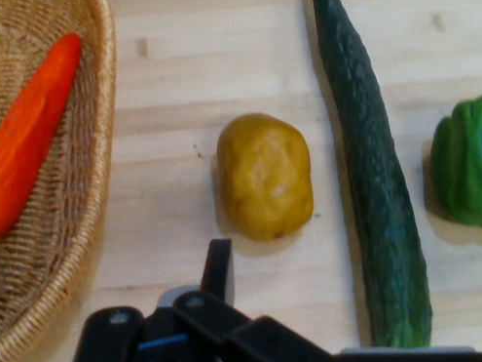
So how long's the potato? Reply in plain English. I'd guess 0.086 m.
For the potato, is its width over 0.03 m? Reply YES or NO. YES
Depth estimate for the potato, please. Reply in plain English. The camera is 0.369 m from the potato.
